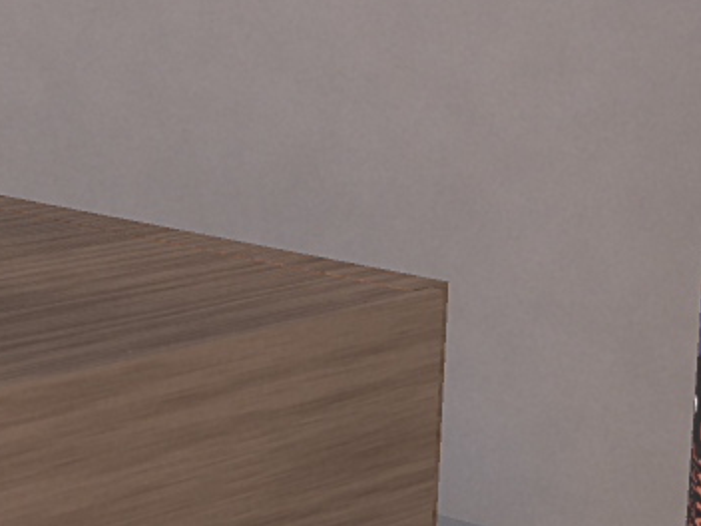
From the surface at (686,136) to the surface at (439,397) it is 2209 mm.
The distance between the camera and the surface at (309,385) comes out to 524 mm.
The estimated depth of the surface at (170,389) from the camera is 490 mm.
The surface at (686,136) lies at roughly 2742 mm from the camera.
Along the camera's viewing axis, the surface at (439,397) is 567 mm out.
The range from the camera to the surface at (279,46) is 2874 mm.
